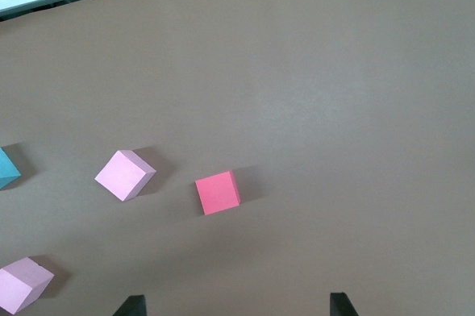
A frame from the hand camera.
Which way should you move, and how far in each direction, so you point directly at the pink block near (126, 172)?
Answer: Left by 0.204 m, up by 0.038 m.
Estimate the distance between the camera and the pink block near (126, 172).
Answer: 0.507 m.
